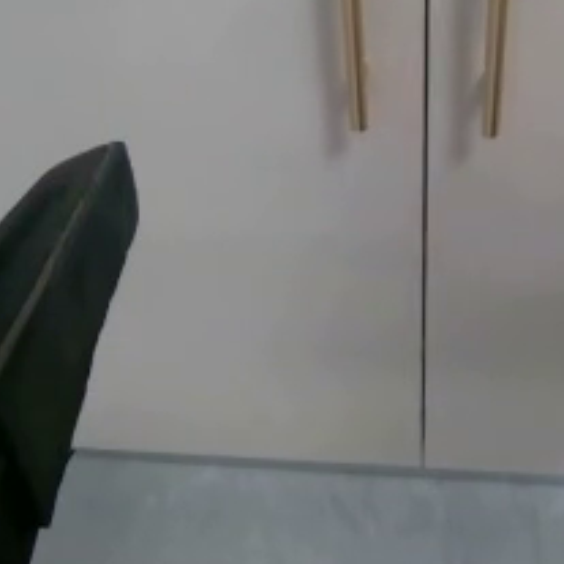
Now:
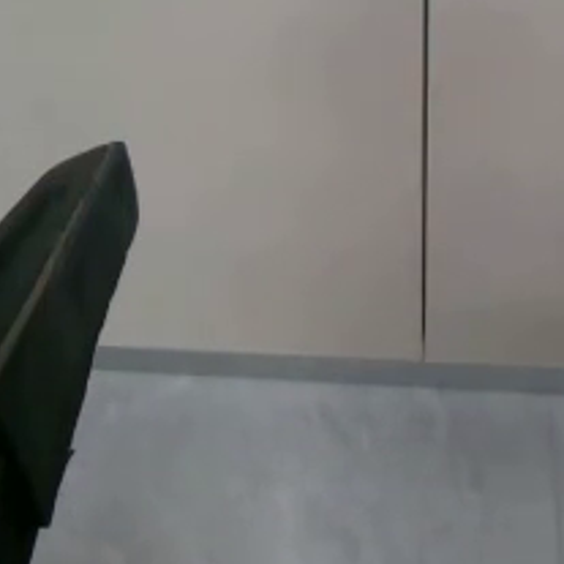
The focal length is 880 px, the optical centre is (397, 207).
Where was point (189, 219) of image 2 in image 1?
[224, 361]
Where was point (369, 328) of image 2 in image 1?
[376, 442]
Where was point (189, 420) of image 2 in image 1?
[218, 508]
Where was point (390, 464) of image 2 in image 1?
[394, 550]
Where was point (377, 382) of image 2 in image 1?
[383, 474]
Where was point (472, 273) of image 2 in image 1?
[465, 403]
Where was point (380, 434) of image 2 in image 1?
[385, 522]
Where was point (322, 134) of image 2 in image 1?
[339, 304]
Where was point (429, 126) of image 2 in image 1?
[428, 300]
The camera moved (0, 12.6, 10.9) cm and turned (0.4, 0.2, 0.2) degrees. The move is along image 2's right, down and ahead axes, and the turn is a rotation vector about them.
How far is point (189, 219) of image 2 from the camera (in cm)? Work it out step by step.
In image 1: (224, 361)
Lens distortion: small
Corrected for the turn = (224, 361) rotated by (-0.4, -0.2, -0.2) degrees = (221, 368)
Shift in y = 368 - 219 = 149 px
Pixels from centre = 368 - 207 = 161 px
Depth = (focal length · move down - pixels from centre · move ahead) / shift = (880 · 12.6 - 161 · 10.9) / 149 = (11088 - 1754.9) / 149 = 9333.1 / 149 = 62.6 cm
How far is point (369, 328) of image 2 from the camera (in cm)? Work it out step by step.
In image 1: (376, 442)
Lens distortion: small
Corrected for the turn = (376, 442) rotated by (-0.4, -0.2, -0.2) degrees = (374, 449)
Shift in y = 449 - 328 = 121 px
Pixels from centre = 449 - 207 = 242 px
Depth = (focal length · move down - pixels from centre · move ahead) / shift = (880 · 12.6 - 242 · 10.9) / 121 = (11088 - 2637.8) / 121 = 8450.2 / 121 = 69.8 cm
